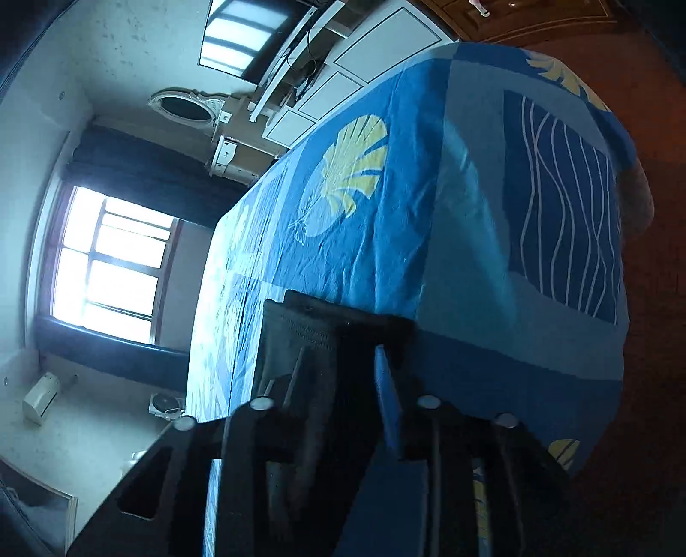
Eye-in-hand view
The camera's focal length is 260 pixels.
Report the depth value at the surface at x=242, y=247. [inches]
19 in.
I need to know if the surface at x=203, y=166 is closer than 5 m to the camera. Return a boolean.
True
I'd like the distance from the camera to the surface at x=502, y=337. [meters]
0.09 m.
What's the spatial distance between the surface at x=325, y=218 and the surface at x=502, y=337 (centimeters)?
16 cm.
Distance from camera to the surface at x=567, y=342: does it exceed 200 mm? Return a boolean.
False
